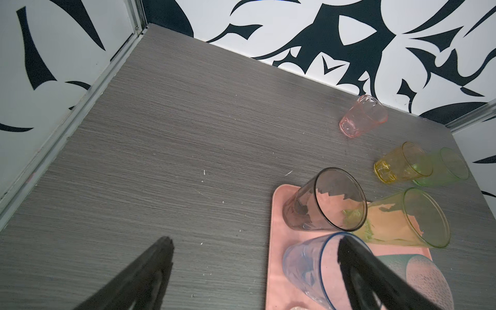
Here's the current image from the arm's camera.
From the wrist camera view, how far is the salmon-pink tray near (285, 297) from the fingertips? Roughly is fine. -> 11 in
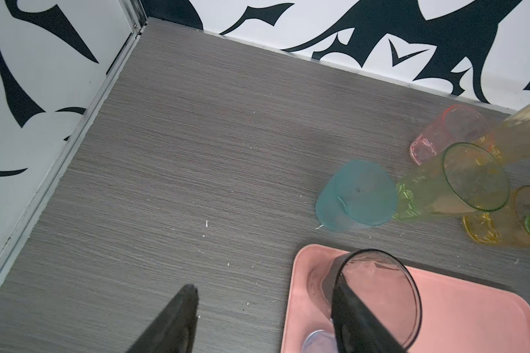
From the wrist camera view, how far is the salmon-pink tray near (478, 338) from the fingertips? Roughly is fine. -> 17 in
